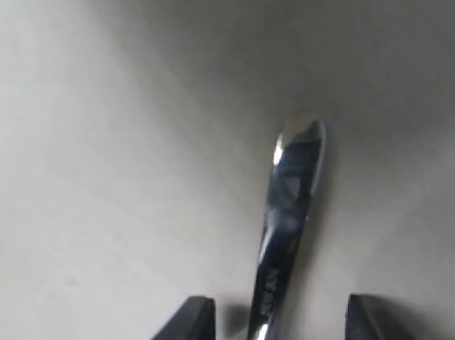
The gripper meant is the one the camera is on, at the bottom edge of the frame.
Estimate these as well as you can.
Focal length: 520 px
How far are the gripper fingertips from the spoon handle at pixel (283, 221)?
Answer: The spoon handle at pixel (283, 221) lies roughly 3 cm from the fingertips.
